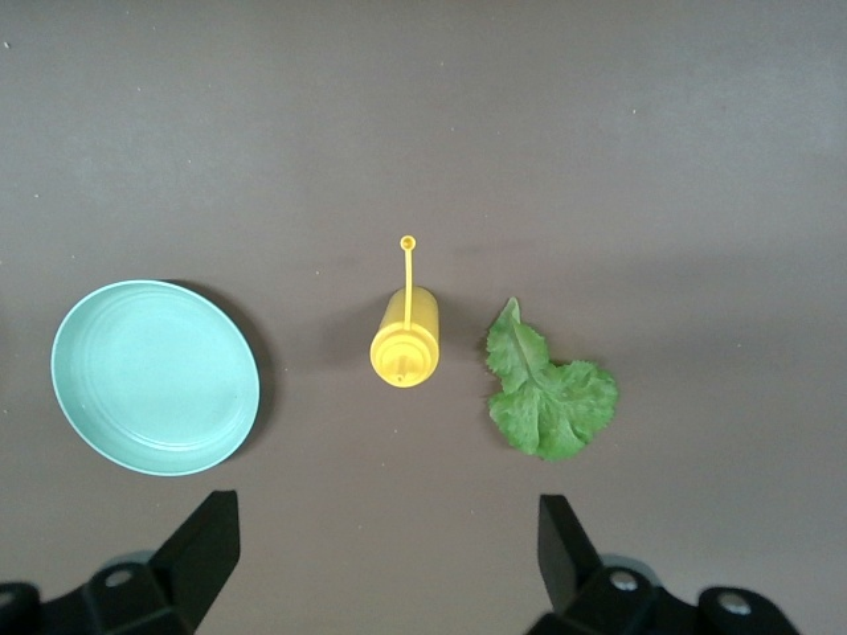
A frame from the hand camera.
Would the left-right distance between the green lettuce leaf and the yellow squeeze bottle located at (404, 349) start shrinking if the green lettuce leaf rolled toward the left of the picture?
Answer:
yes
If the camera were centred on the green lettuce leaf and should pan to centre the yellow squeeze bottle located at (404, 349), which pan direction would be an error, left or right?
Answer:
right
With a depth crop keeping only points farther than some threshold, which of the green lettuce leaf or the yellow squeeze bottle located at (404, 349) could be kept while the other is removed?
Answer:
the green lettuce leaf
